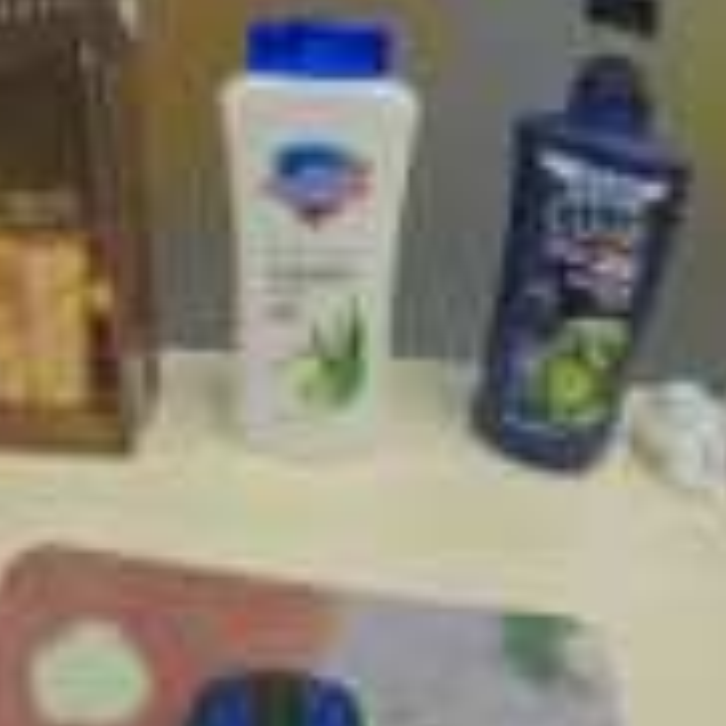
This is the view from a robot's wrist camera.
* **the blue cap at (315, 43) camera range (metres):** 0.251
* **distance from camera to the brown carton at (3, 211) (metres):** 0.260
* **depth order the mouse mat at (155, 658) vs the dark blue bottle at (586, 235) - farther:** dark blue bottle
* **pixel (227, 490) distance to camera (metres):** 0.319
